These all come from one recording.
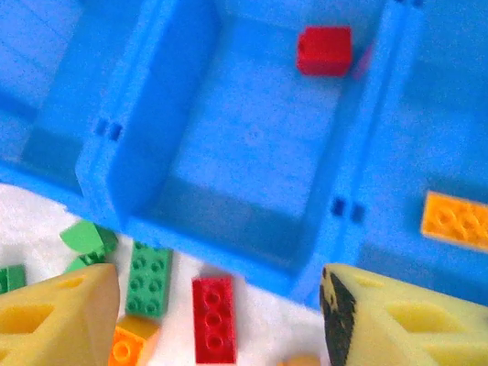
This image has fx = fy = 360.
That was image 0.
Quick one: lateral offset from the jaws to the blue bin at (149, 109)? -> Left: 4.7cm
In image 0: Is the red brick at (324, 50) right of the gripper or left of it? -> Right
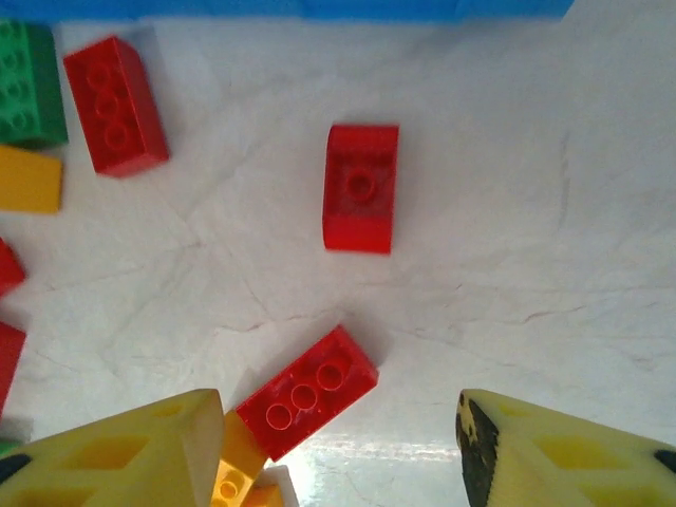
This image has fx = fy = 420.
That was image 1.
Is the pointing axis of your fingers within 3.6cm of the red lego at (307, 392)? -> Nope
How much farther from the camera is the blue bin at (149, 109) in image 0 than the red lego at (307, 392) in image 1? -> 5.9cm
